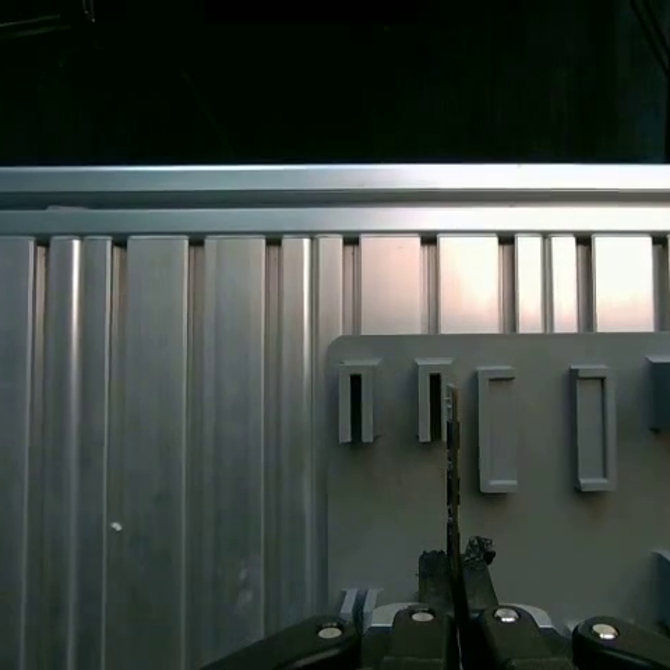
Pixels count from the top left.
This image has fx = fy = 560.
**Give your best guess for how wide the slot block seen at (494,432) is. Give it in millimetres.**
18 mm

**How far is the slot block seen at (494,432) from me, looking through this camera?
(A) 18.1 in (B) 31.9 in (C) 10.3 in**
(C)

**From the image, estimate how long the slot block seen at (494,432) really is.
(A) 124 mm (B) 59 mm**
(B)

